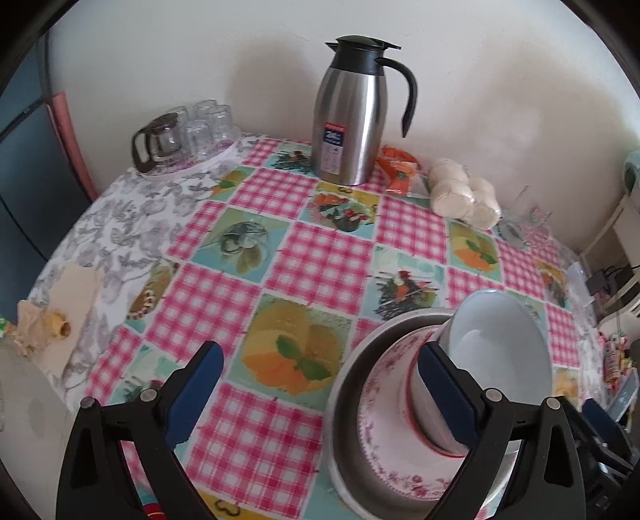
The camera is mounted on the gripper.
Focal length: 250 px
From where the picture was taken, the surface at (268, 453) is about eight inches away.
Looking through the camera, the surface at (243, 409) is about nine inches away.
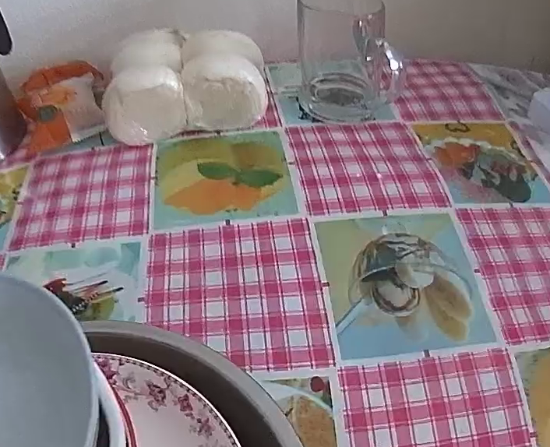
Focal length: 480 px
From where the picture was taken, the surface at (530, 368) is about eleven inches away.
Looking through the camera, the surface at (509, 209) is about fifteen inches away.
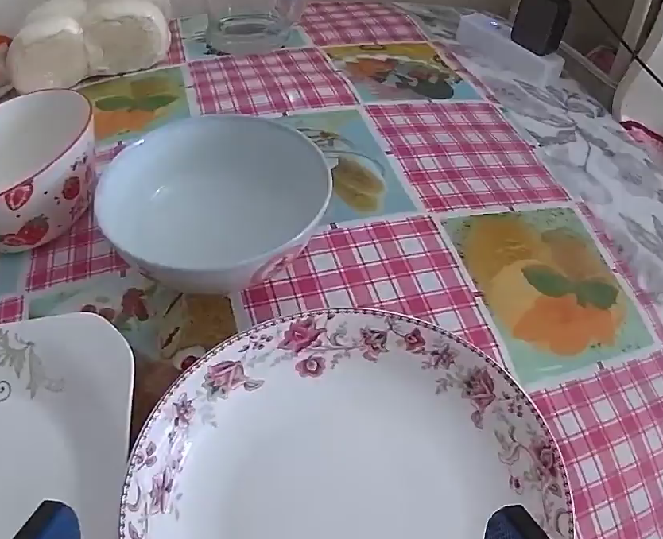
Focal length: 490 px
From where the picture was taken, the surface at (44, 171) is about nine inches away.
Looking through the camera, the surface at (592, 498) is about eight inches away.
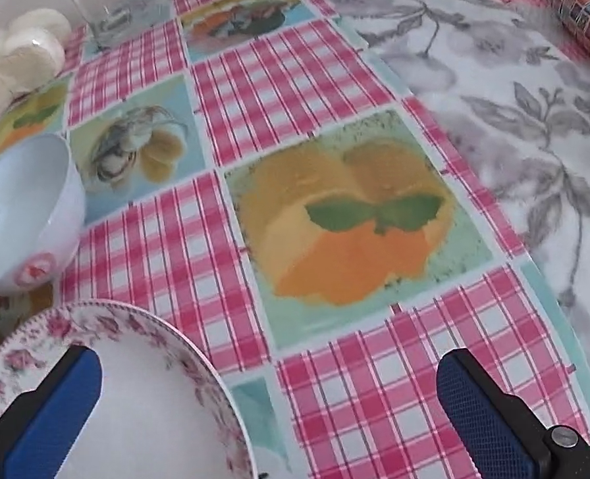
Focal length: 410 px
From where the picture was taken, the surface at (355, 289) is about seven inches away.
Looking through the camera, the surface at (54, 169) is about nine inches away.
